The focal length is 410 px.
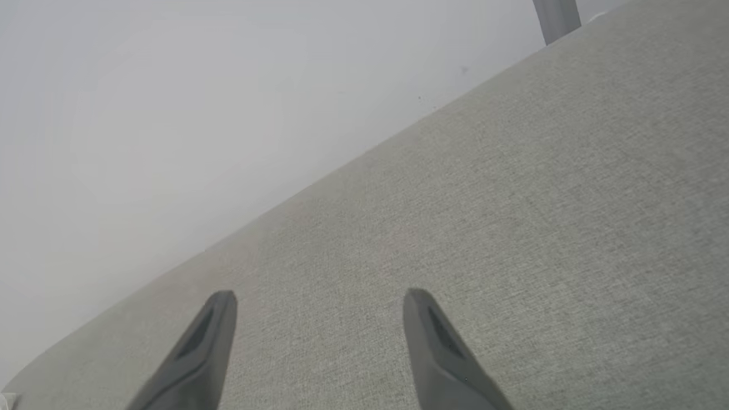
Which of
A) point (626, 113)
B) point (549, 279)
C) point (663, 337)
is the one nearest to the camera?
point (663, 337)

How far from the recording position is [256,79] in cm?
55.2

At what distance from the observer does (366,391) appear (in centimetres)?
21.7

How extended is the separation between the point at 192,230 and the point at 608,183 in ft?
1.919

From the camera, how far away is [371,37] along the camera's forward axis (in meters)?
0.547

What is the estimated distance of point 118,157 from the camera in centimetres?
57.4

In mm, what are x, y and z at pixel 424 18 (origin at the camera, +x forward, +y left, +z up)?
(547, -73, 234)

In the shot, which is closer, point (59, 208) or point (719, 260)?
point (719, 260)

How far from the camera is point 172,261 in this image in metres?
0.673

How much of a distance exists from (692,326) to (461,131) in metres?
0.226

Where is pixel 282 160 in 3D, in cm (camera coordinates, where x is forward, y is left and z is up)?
(61.5, 12.3, 6.6)

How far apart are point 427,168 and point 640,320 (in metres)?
0.187

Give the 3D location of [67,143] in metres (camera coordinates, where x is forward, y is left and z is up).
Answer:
(0.552, 0.429, 0.090)

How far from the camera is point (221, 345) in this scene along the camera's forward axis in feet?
0.290

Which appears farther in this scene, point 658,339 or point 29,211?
point 29,211

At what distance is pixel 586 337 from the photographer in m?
0.189

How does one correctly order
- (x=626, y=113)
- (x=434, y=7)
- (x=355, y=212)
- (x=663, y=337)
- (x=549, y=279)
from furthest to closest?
(x=434, y=7) → (x=355, y=212) → (x=626, y=113) → (x=549, y=279) → (x=663, y=337)

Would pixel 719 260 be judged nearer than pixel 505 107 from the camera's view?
Yes

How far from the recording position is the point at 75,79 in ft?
1.682

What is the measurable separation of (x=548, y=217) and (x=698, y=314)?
0.272 ft

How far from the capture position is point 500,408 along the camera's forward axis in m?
0.070

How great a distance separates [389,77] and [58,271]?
638 mm

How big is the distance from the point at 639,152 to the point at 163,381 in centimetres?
26.5
